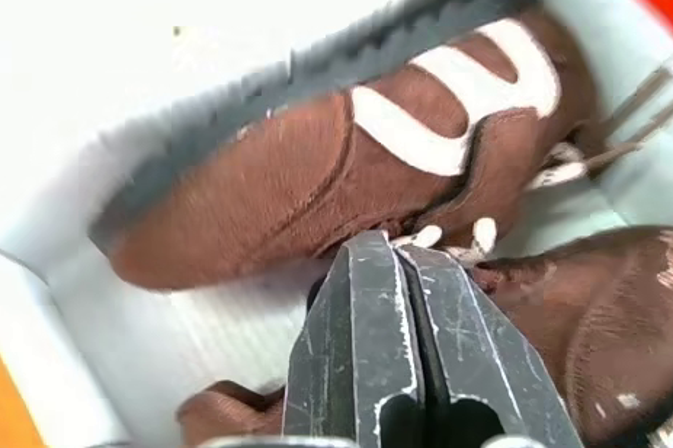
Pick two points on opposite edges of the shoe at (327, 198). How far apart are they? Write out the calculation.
Actual span ≈ 15.1 cm
Endpoints: (129, 281), (595, 88)
Span in the image = sqrt((595 - 129)^2 + (281 - 88)^2) = 504 px
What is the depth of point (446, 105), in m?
0.160
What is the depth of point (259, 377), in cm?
19.7
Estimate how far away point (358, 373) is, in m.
0.064
